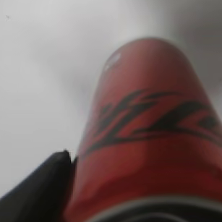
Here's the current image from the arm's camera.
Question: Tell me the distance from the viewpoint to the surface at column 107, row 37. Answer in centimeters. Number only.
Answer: 20.2

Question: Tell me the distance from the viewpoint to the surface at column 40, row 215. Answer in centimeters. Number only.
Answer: 9.3

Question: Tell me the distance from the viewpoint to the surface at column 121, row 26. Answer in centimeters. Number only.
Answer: 19.9

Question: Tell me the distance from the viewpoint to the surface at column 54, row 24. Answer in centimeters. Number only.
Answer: 20.2

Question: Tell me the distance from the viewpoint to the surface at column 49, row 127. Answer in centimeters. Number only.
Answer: 23.0

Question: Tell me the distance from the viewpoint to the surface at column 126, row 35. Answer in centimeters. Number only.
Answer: 20.1

